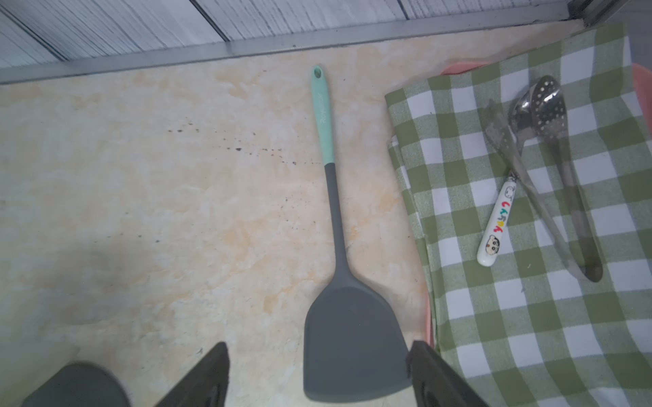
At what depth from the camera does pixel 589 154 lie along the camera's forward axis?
20.8 centimetres

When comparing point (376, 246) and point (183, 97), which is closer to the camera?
point (376, 246)

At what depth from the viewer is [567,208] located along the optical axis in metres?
0.212

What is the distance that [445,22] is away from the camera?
0.258 m

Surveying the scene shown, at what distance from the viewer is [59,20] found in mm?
256

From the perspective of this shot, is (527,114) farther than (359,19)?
No

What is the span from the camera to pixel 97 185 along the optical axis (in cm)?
28.0

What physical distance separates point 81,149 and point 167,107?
122mm

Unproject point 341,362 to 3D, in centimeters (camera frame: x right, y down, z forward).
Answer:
(1.8, 12.5, 20.9)

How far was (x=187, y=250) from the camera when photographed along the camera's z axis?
0.852ft

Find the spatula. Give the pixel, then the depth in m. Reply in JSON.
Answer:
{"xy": [352, 335], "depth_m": 0.217}

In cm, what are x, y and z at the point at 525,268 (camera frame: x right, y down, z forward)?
(19.2, 4.5, 21.4)

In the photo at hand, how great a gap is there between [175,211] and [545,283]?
15.28 inches

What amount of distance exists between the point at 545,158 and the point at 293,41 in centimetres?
29.1

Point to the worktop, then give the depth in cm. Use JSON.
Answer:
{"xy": [176, 176], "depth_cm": 27.1}

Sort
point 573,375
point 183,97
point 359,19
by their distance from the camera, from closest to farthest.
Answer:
point 573,375 → point 359,19 → point 183,97

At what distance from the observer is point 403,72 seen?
0.261 meters

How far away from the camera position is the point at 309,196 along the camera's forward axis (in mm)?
253

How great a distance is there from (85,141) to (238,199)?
219 millimetres
